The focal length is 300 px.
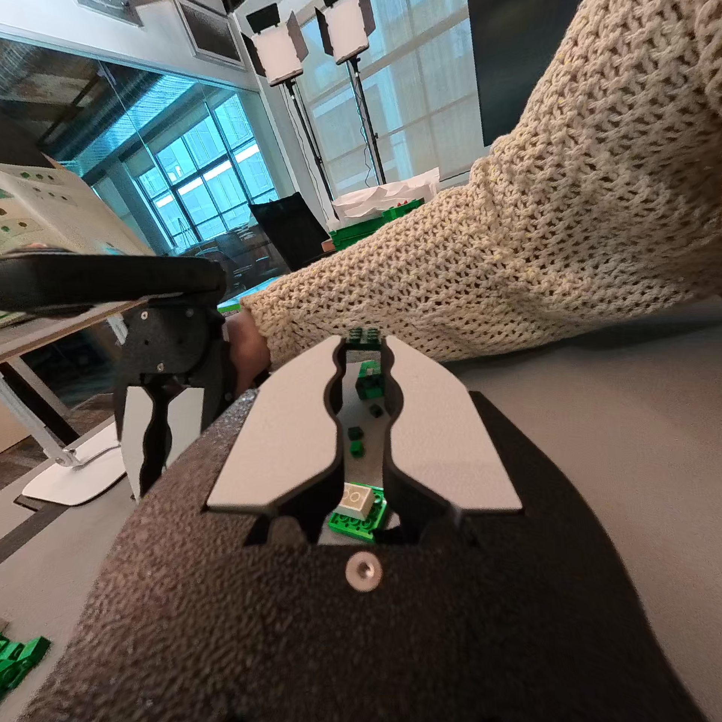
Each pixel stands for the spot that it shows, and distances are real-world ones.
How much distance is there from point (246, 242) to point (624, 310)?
4.51 m

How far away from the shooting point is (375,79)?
11.616 feet

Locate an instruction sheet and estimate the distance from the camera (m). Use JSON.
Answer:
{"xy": [47, 219], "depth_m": 0.339}

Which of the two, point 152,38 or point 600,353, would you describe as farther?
point 152,38

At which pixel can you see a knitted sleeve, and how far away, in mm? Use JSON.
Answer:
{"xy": [508, 234], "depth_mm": 201}

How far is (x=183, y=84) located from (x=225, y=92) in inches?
26.08

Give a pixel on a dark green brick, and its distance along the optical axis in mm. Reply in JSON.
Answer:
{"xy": [364, 337], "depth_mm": 140}

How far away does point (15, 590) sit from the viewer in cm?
22.9

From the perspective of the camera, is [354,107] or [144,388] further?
[354,107]

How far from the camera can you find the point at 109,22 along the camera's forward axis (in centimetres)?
230.9

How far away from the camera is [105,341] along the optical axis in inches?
124.49

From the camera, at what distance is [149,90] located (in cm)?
341.8

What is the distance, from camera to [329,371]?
4.06 inches

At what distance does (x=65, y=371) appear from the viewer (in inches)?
126.89

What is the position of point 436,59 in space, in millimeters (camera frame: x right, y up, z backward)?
(808, 3246, -3262)

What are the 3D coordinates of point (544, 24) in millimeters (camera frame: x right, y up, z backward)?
(1189, 2180, -1961)

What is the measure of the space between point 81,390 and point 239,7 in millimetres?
4481

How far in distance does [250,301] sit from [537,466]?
230 millimetres

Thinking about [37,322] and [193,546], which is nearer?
[193,546]

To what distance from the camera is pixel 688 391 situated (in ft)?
0.64
